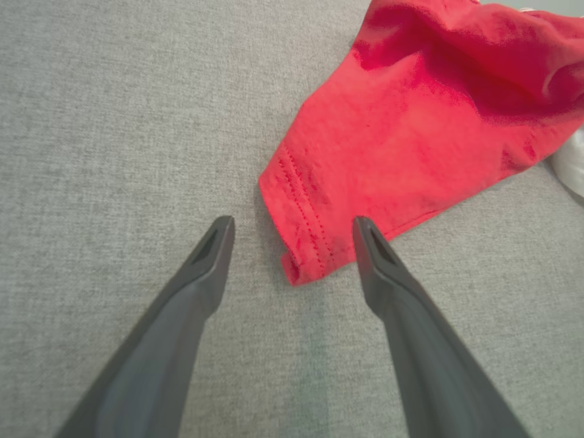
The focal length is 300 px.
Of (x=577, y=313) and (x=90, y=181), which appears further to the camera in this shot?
(x=577, y=313)

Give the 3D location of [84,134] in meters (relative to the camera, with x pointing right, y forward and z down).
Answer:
(-0.083, 0.114, -0.034)

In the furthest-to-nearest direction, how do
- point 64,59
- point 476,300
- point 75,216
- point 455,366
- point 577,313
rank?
point 577,313 → point 476,300 → point 64,59 → point 75,216 → point 455,366

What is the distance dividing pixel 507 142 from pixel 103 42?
226 mm

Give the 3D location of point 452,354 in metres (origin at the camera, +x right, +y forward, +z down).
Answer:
(0.034, 0.063, 0.029)

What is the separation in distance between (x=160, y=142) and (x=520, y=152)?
0.645 feet

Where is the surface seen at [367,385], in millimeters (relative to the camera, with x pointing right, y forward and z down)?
(30, 118, 65)

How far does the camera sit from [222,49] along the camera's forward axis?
6.25 inches

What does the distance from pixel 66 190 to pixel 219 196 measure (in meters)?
0.056

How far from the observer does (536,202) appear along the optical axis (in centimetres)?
19.9

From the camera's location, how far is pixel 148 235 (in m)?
0.109

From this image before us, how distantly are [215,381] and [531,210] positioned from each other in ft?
0.701

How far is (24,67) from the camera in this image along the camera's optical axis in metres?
0.116

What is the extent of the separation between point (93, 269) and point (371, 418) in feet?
0.379

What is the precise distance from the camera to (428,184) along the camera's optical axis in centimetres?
15.6

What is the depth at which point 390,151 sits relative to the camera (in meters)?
0.157

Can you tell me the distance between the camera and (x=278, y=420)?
0.340 ft

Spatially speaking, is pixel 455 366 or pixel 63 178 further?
pixel 63 178

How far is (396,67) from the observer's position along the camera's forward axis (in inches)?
6.80

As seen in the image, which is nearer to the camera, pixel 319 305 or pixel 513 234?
pixel 319 305

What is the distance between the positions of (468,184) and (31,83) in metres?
0.214

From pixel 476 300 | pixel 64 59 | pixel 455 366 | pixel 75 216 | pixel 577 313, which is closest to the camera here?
pixel 455 366

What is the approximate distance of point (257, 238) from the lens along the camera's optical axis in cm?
12.4
